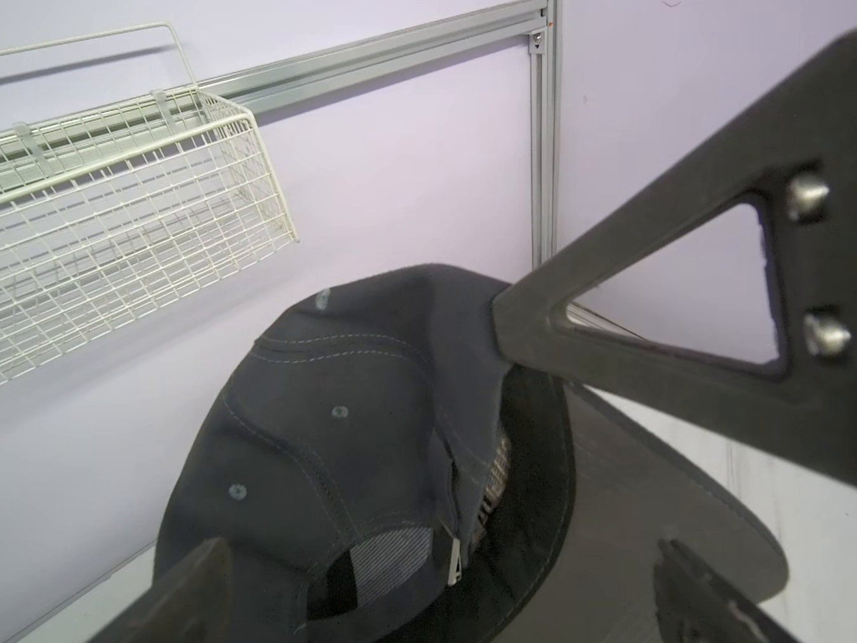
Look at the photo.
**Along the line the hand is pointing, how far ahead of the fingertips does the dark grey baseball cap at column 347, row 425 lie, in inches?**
Along the tool axis, the dark grey baseball cap at column 347, row 425 sits beyond the tool tip by 4 inches.

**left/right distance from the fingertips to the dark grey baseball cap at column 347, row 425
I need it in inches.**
Laterally, the dark grey baseball cap at column 347, row 425 lies away from the gripper tips by 2 inches to the left.

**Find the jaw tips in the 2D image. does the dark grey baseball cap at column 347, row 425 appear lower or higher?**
The dark grey baseball cap at column 347, row 425 is higher in the 2D image.

